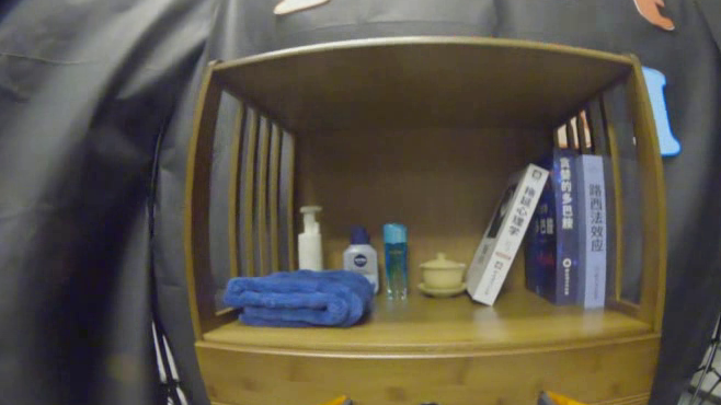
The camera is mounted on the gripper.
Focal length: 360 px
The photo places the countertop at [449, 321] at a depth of 416 millimetres.
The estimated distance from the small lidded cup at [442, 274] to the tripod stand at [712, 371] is 1264 millimetres.
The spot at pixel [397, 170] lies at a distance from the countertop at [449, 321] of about 398 millimetres.
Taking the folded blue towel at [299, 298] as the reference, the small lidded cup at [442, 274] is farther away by 161 millimetres.
